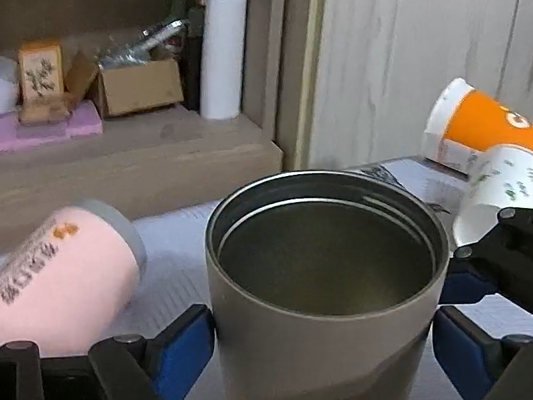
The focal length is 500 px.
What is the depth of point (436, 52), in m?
0.686
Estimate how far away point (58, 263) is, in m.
0.196
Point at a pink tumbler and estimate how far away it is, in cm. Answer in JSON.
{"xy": [60, 290], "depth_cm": 19.1}
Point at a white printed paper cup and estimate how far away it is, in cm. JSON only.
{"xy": [510, 175], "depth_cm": 32.8}
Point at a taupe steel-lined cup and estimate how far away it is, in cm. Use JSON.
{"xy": [325, 268], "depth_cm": 18.2}
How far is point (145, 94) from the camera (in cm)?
65.6
